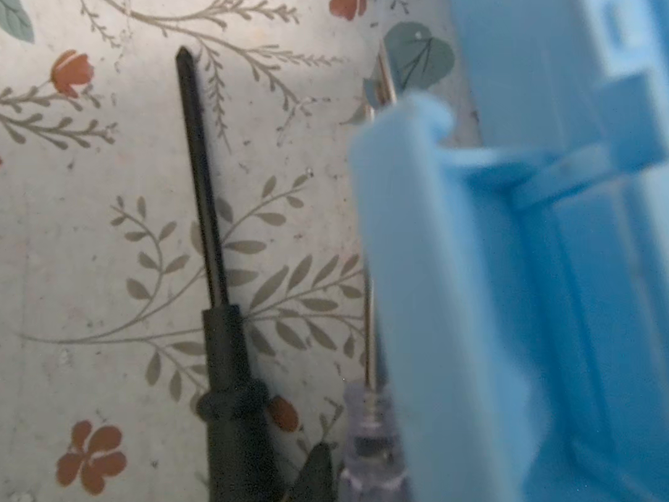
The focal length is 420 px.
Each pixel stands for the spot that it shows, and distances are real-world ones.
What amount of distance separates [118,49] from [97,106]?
0.02 m

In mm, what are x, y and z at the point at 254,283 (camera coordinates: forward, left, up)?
(111, 20, -8)

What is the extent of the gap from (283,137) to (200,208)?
28 millimetres

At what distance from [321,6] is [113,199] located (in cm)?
7.4

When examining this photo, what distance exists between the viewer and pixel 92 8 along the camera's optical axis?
4.70 inches

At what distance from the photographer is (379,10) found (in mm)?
112

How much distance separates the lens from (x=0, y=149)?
119 millimetres

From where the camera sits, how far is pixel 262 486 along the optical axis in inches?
3.93

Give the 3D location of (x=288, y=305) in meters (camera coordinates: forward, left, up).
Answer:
(0.110, 0.011, -0.013)

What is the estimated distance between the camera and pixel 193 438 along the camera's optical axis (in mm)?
110

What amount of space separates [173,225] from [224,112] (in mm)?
31

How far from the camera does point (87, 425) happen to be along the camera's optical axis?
11.2cm

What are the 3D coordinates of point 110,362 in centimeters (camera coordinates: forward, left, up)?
(11.3, 5.6, -2.6)

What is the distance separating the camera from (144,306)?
11.3 centimetres

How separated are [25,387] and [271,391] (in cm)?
6.2

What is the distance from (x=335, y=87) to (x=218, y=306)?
0.06m

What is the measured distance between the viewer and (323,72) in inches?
4.43

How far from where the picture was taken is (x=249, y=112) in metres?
0.11
